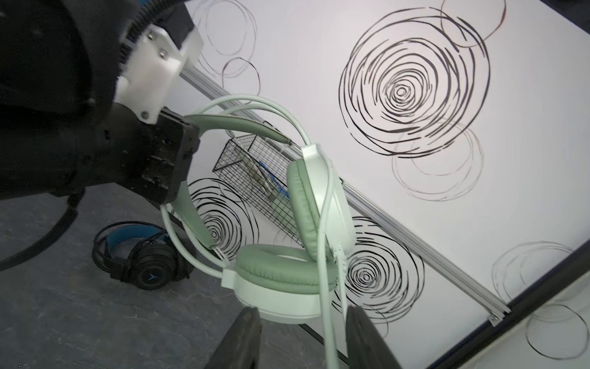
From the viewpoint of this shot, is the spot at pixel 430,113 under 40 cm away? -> no
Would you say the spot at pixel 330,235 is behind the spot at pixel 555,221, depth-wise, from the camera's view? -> no
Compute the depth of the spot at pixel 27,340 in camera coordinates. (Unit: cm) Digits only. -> 43.1
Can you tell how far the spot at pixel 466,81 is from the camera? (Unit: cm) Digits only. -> 52.3
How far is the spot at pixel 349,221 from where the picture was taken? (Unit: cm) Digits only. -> 21.7
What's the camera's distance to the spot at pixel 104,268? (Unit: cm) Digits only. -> 56.1
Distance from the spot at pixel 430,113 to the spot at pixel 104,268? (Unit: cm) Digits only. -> 81.7
